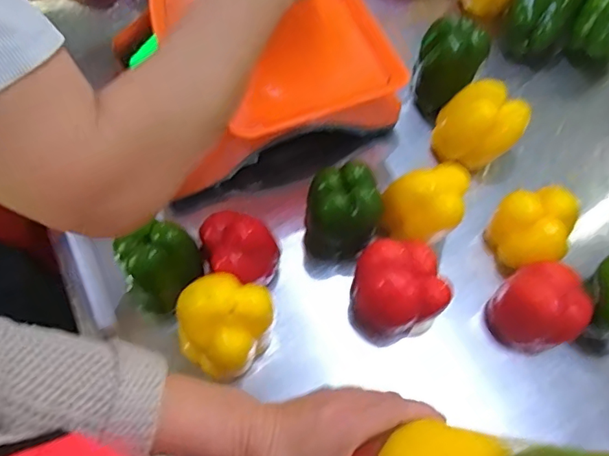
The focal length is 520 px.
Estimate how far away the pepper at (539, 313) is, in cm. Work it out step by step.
Opposite edges: (484, 309), (593, 309)
True span ≈ 10.6 cm
Span in the image = 593 - 484 = 109 px
Distance from the camera = focal length · true span / span in the image = 520 · 10.6 / 109 = 50.6 cm
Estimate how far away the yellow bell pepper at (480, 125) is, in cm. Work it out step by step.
Opposite edges: (507, 89), (437, 159)
True span ≈ 11.5 cm
Span in the image = √((507 - 437)² + (159 - 89)²) = 99 px
Distance from the camera = focal length · true span / span in the image = 520 · 11.5 / 99 = 60.4 cm
